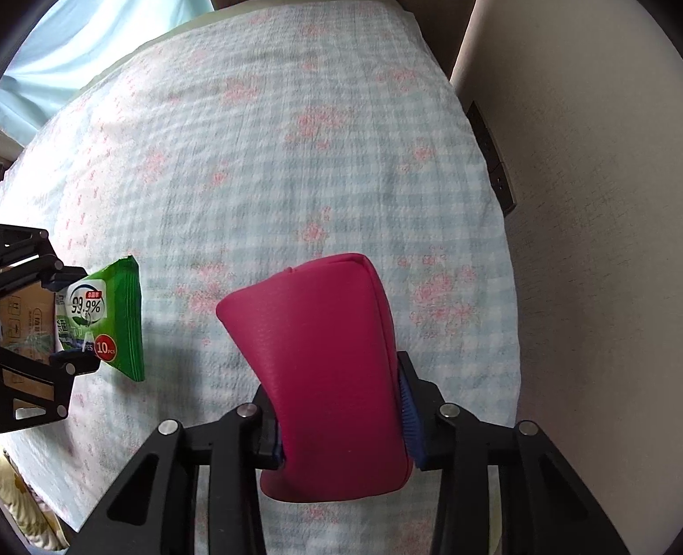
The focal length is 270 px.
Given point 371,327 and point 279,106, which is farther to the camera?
point 279,106

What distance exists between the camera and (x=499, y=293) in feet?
0.504

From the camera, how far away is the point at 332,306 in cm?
8.9

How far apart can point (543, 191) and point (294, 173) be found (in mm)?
333

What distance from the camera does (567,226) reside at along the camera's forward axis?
0.810ft

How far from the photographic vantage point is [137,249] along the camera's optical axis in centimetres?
19.1

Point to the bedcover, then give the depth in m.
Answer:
(301, 143), 0.197 m

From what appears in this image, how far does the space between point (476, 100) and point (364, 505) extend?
64.6 centimetres

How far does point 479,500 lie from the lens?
0.038 metres

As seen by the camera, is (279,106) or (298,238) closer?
(298,238)

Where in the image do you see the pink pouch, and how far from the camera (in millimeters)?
[324, 368], 82 millimeters

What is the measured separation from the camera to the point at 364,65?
21.4 cm

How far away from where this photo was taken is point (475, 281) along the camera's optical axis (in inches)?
6.29

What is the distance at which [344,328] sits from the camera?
0.286 feet

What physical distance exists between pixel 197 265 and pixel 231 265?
30 millimetres

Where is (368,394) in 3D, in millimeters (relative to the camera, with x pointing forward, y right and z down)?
(81, 8, 37)

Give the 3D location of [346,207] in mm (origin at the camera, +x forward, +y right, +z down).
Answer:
(183, 3, -48)
